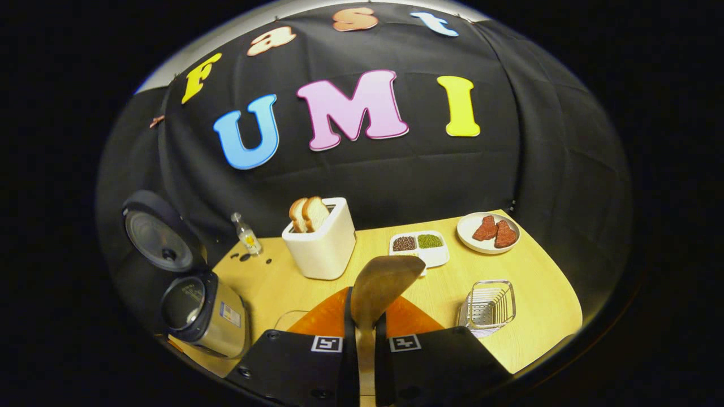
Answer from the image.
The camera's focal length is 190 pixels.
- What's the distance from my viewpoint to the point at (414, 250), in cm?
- I'd say 47.2 cm.
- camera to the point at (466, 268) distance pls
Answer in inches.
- Looks like 14.7 in.
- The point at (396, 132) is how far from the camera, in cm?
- Its depth is about 58.9 cm.
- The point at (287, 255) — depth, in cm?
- Looks like 57.3 cm.
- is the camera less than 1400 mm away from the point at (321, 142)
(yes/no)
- yes
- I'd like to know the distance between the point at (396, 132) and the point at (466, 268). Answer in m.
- It's about 0.539 m.
